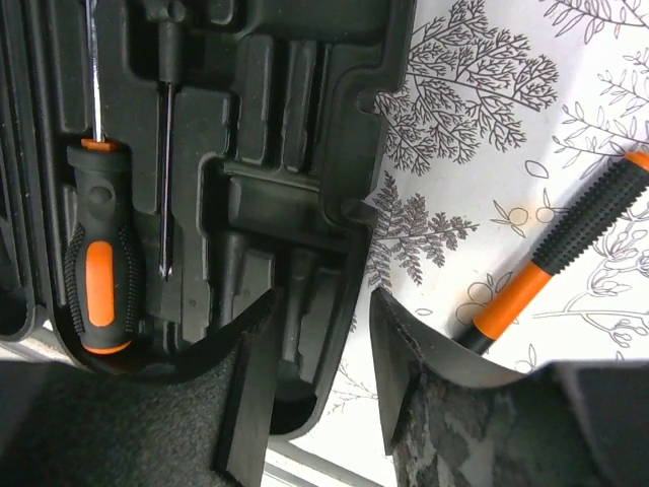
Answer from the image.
Estimate how far from the lens pixel 622,325 is. In centimetres, please. Just the number. 14.5
What's the range from the camera to the case at pixel 254,122 (centimetres)? Just the number. 14.0
What depth would a depth sensor at the camera report for pixel 231,288 (centimetres)? Just the number. 16.3
What's the camera depth reading for pixel 102,185 (centimetres)? Just the number. 16.0
Which has more distance from the camera: pixel 113,290 or pixel 523,60? pixel 113,290
How far does the camera sit from pixel 499,426 (centimetres)? Just the number. 4.5
What's the camera's distance to pixel 22,74 (centimetres)? Just the number. 15.6
